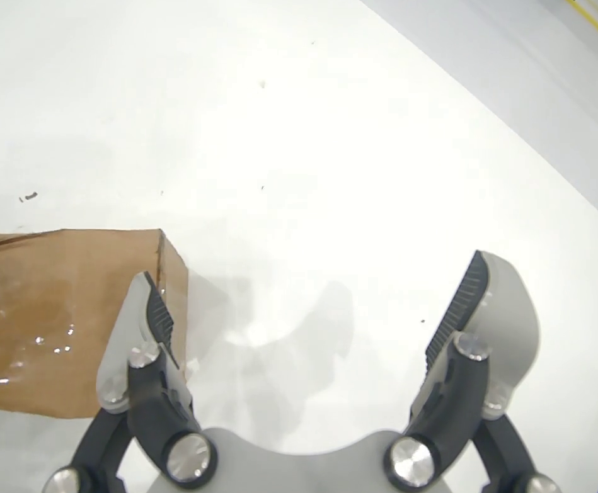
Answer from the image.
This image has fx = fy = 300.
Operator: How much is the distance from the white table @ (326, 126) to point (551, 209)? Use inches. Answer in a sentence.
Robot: The distance is about 10.5 inches.
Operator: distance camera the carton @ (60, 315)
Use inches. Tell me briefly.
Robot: Approximately 4.6 inches.
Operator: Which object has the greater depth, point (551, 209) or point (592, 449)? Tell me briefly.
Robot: Farther: point (551, 209)
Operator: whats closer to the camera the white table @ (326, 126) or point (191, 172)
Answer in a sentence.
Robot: Point (191, 172) is the nearer one.
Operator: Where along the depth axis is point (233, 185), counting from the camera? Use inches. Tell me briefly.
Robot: 9.8 inches.
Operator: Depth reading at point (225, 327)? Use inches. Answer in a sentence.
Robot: It's about 8.5 inches away.
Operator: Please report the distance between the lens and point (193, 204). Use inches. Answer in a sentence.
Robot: The depth is 9.3 inches.
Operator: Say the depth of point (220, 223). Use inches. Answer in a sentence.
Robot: Its depth is about 9.3 inches.
